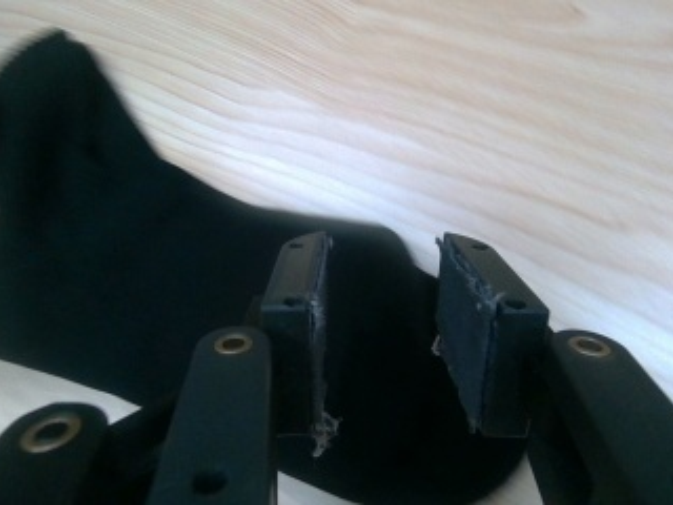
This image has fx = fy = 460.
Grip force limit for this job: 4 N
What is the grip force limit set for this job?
The grip force limit is 4 N.
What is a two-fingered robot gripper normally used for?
Grasping and moving objects
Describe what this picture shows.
A dark gripper with two padded jaws is held over a piece of black fabric that looks like a sock, lying on a light wood-grain surface.
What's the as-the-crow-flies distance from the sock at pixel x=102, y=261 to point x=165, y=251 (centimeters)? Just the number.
2.6
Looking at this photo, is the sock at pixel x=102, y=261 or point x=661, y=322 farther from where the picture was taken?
sock at pixel x=102, y=261
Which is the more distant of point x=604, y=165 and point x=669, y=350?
point x=604, y=165
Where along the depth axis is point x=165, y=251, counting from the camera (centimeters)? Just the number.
17.9
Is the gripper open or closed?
The gripper is open, with a gap between its two jaws.
